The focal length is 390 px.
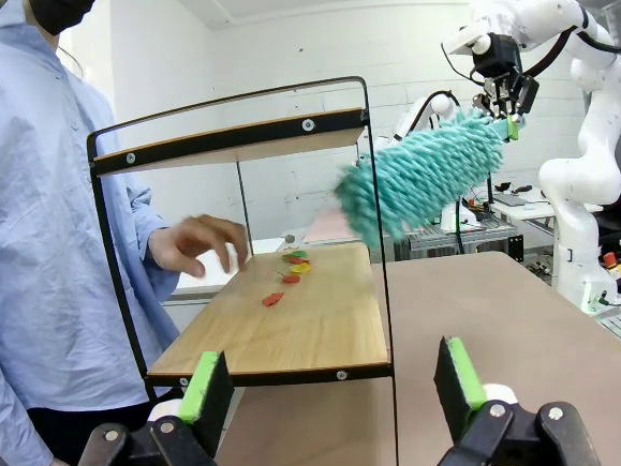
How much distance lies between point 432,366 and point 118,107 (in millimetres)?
2004

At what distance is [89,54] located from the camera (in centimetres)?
157.8

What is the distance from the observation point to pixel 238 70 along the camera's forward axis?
3.449 m

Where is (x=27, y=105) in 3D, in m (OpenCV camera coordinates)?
(-0.351, -0.161, 0.373)

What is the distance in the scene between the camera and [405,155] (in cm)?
41.7

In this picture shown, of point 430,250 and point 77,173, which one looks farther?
point 430,250

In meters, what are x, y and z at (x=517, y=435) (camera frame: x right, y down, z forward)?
(0.055, 0.053, 0.082)

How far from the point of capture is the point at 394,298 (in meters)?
0.807

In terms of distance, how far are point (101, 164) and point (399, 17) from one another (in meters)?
3.727

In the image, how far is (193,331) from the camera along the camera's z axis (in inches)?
14.74

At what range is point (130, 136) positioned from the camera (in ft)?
6.388

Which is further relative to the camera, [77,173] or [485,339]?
[485,339]

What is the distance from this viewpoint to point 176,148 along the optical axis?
254mm

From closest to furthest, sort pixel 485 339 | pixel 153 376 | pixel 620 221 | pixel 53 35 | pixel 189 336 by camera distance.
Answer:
pixel 153 376, pixel 189 336, pixel 53 35, pixel 485 339, pixel 620 221

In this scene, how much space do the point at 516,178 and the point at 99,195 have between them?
12.791 ft

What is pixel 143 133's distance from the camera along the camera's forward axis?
208.4 centimetres

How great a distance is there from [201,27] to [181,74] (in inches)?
30.36
